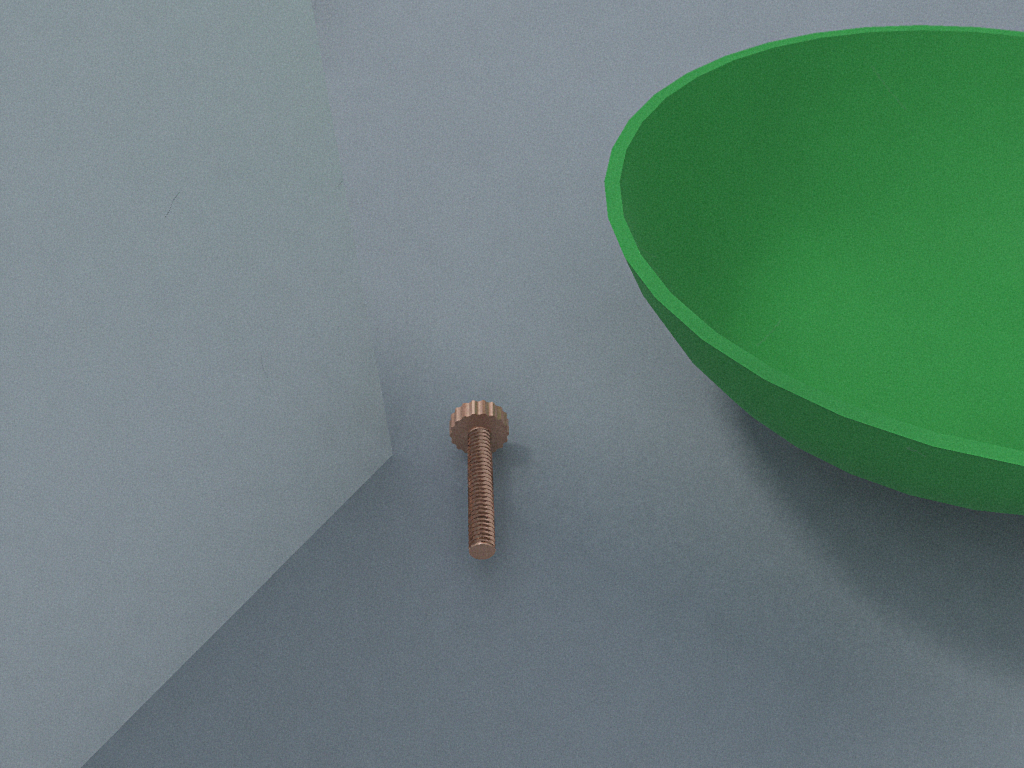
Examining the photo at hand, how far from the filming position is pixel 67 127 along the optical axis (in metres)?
0.119

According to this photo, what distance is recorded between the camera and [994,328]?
0.223 m

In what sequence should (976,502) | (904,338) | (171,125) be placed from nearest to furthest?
(171,125) < (976,502) < (904,338)

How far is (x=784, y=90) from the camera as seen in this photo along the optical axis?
0.243 m

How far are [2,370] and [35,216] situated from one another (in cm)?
1.9

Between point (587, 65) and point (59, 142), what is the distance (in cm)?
24.5

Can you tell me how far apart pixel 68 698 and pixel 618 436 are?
112 millimetres

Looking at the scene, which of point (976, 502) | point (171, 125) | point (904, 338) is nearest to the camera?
point (171, 125)

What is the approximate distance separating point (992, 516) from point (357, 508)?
0.121 meters

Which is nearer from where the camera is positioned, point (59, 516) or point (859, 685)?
point (59, 516)

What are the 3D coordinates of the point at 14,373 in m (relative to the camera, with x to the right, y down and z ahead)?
(-0.061, -0.001, 0.124)

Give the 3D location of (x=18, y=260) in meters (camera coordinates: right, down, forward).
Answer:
(-0.059, -0.015, 0.119)

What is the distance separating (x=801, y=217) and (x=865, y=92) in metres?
0.035

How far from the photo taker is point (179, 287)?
0.142 m

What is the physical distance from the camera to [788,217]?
0.800ft

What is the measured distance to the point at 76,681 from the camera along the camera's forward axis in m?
0.153

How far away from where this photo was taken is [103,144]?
0.124 metres

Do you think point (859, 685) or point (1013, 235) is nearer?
point (859, 685)

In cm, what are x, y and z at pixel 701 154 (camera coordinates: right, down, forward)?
(4.4, -5.3, 23.2)

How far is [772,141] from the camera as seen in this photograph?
243mm

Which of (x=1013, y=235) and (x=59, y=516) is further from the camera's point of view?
(x=1013, y=235)

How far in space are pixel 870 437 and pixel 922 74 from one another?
13.6 centimetres

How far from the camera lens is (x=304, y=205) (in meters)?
0.159
